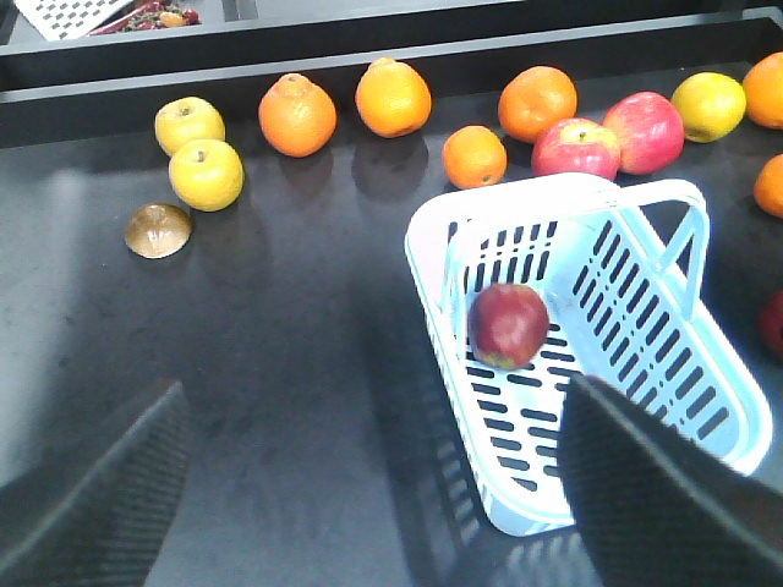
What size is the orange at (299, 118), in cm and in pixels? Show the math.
Real size ~ 9.0 cm
Opposite edges: (269, 88), (323, 143)
Size in the image = sqrt((323 - 269)**2 + (143 - 88)**2) = 77 px
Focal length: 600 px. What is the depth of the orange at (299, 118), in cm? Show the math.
Distance from the camera = focal length * real size / size in the image = 600 * 9.0 / 77 = 70.1 cm
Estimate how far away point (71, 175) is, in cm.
75.5
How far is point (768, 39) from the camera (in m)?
0.827
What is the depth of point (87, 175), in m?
0.754
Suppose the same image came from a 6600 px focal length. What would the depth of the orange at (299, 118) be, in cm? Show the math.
Distance from the camera = focal length * real size / size in the image = 6600 * 9.0 / 77 = 771.4 cm
